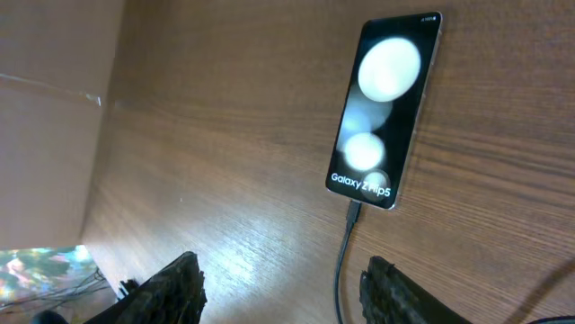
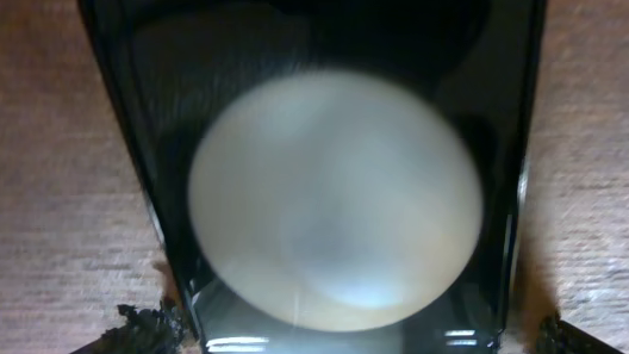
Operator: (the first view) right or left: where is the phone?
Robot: right
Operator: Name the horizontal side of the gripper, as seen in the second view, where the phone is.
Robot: left
